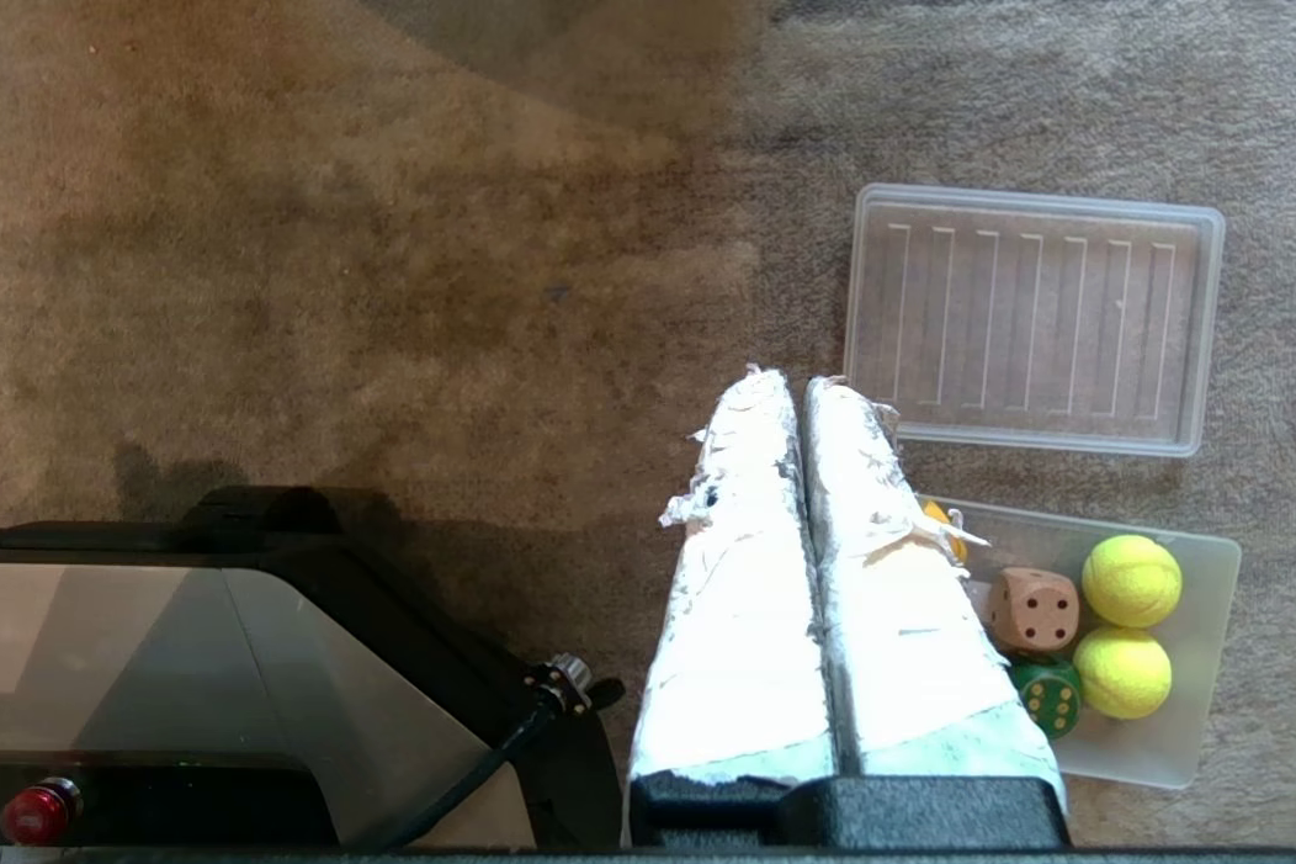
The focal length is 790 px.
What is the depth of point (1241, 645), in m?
0.620
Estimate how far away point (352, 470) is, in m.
0.618
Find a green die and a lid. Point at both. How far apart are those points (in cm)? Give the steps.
Green die: pixel (1045, 679), depth ≈ 56.7 cm
Lid: pixel (1034, 300), depth ≈ 59.4 cm
Difference across the image ≈ 27.9 cm
Depth difference = 59.4 - 56.7 = 2.7 cm
Total distance = √(difference across the image² + depth difference²) = √(27.9² + 2.7²) = 28.0 cm
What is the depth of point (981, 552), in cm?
60.8
